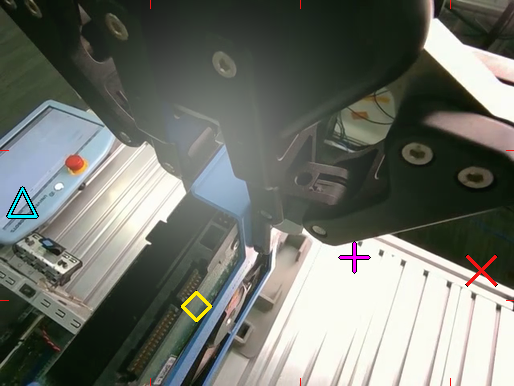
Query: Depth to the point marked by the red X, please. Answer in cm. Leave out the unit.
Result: 141.8
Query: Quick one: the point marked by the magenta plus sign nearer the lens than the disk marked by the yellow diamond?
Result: No
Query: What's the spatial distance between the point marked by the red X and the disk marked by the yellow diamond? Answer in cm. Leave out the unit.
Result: 167.7
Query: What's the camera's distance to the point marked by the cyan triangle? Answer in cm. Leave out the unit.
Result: 55.8
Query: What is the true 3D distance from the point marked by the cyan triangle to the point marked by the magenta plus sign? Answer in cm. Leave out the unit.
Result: 59.5
